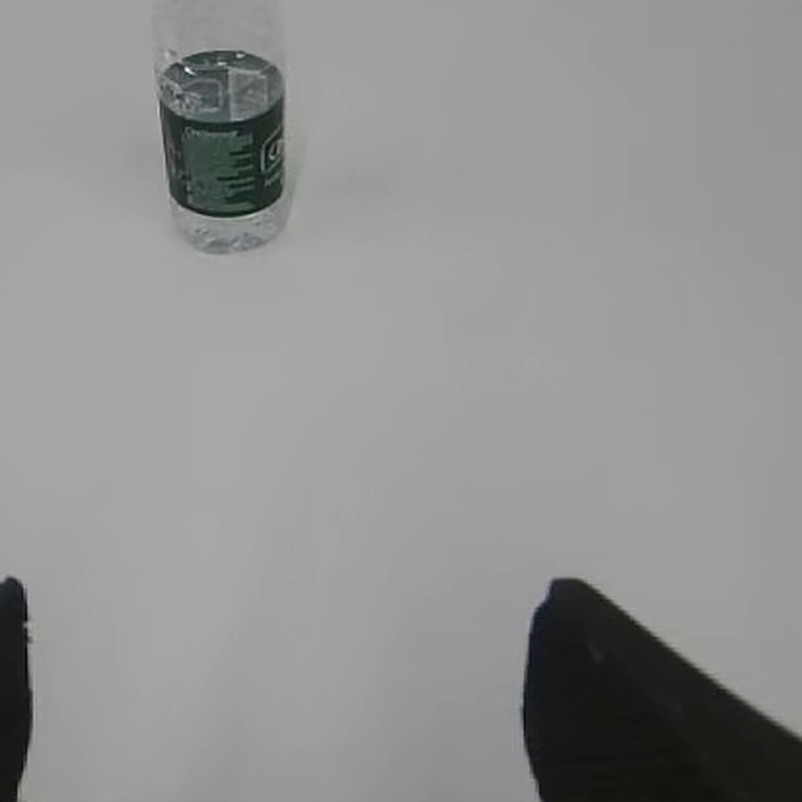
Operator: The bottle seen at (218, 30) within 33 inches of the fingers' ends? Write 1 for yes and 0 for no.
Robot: 1
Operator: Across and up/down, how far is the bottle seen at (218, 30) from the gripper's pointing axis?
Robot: 0.6 inches to the left / 2.1 inches up
